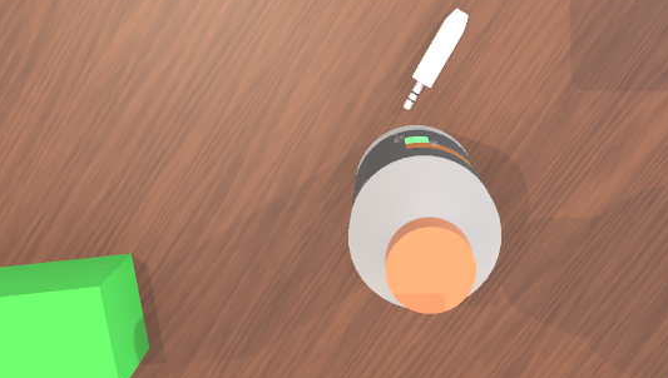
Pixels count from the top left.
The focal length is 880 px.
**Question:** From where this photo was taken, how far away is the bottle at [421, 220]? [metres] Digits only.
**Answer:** 0.293

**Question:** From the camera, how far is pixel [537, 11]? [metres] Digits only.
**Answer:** 0.399

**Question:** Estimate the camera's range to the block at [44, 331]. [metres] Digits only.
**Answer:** 0.391

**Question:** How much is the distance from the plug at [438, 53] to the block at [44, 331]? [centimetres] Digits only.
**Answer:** 21.1

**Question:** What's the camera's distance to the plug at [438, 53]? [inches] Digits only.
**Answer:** 15.6

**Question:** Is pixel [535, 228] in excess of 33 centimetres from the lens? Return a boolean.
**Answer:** True

